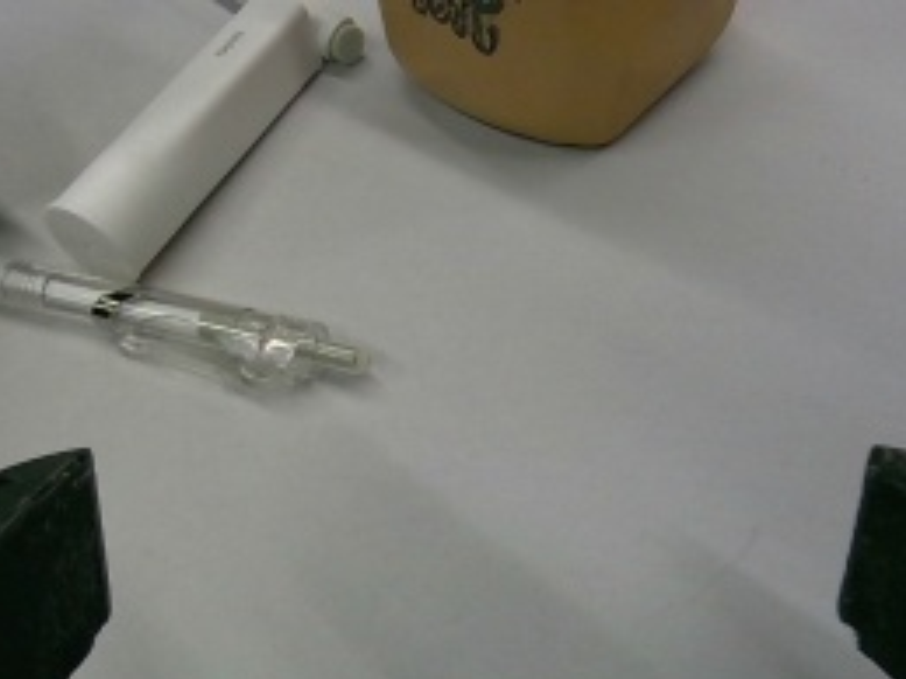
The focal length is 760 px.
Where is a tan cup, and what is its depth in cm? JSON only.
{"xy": [554, 68], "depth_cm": 15.8}
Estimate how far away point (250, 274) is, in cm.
17.8
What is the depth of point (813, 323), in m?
0.14
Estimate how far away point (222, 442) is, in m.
0.15
